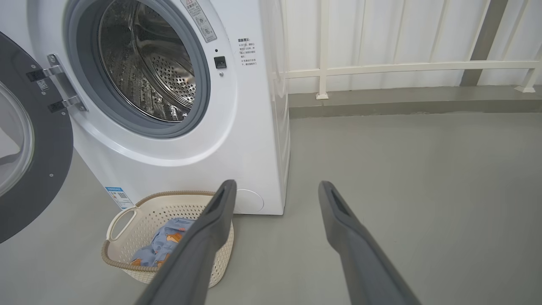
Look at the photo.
(1) Pixel x=483, y=76 — depth? Spell it out.
Solution: One hundred seven centimetres.
(2) In this picture, how far from the camera is pixel x=53, y=233? Spell it out.
Solution: Sixty-seven centimetres.
(3) Pixel x=62, y=161 vs pixel x=357, y=183: is the first one nearer the camera?
Solution: Yep.
(4) Please give distance of pixel x=483, y=76 from pixel x=53, y=233. Spell it out.
Solution: Two hundred five centimetres.
